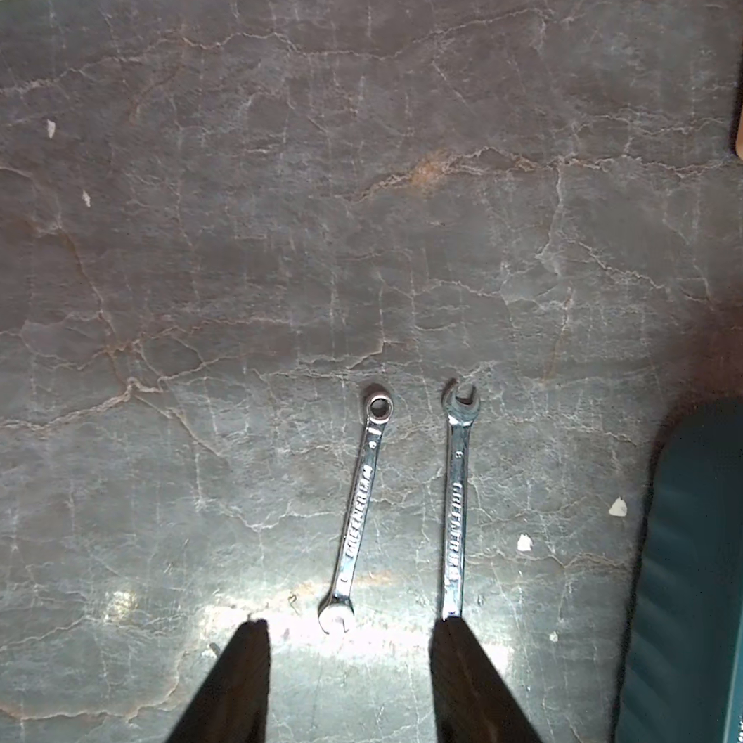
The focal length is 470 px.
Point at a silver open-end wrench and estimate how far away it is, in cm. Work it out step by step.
Location: (334, 609)
Endpoints: (333, 631), (377, 388)
Span in pixels = sqrt((377 - 333)^2 + (631 - 388)^2) = 247 px
Actual span ≈ 10.1 cm
Distance = focal length * actual span / span in pixels = 470 * 10.1 / 247 = 19.2 cm
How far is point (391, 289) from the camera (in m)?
0.210
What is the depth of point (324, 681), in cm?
20.7
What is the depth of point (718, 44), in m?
0.228
